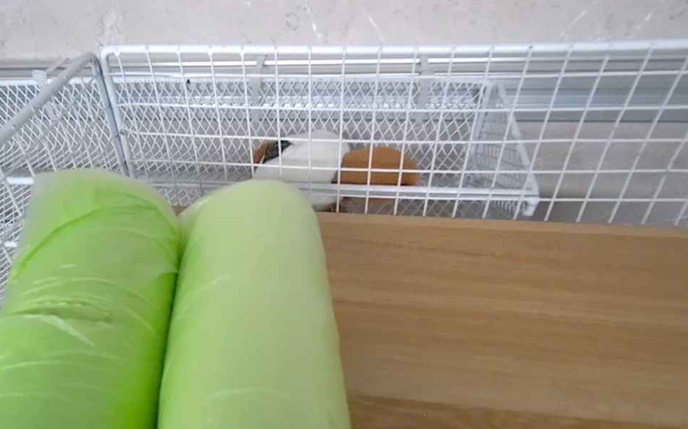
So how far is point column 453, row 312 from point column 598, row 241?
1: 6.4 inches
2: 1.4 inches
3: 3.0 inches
3
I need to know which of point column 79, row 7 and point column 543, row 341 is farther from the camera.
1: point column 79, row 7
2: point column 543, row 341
1
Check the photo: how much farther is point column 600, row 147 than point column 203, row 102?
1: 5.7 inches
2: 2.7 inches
2
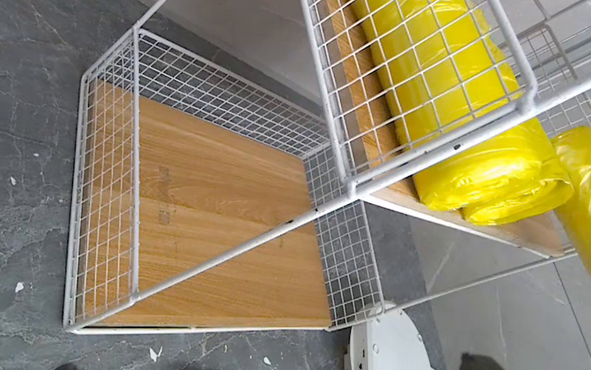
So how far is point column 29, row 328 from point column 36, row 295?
0.8 inches
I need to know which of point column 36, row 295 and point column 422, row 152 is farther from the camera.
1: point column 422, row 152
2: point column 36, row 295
2
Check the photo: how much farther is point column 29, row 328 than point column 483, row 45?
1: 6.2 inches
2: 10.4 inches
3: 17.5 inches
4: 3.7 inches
4
